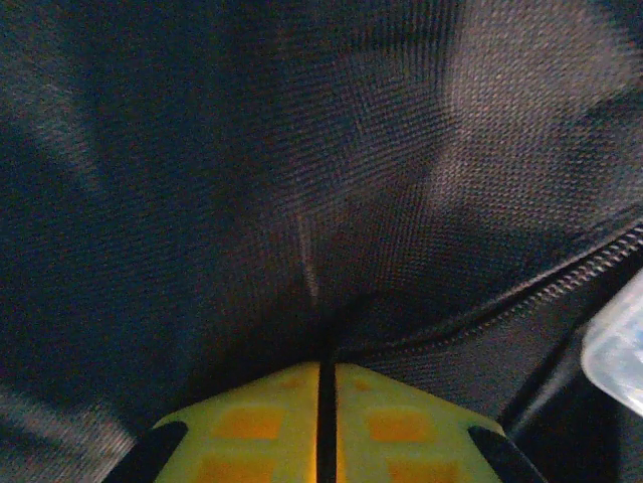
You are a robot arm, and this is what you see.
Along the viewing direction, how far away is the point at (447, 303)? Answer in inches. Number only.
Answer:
3.3
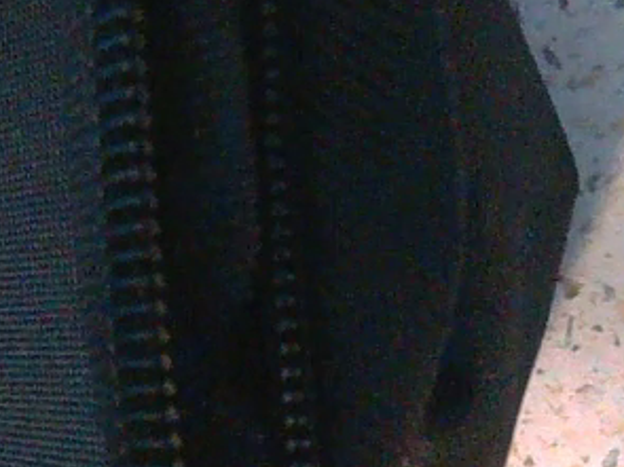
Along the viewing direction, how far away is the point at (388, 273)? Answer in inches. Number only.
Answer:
3.0
